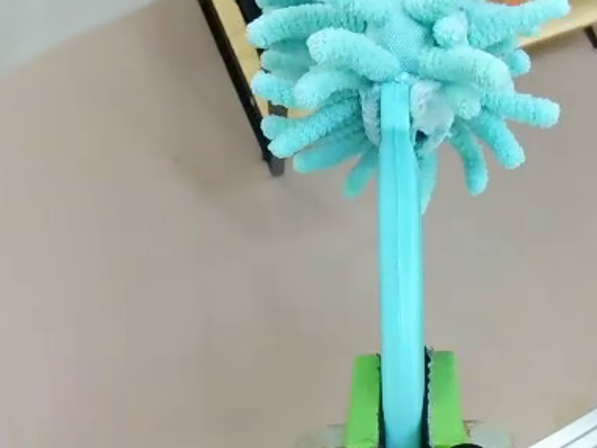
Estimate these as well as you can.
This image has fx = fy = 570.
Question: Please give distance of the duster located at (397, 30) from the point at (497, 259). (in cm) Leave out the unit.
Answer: 47.6

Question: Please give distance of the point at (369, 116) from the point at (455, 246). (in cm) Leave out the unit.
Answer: 45.0

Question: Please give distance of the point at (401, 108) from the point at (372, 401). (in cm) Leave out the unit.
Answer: 6.8

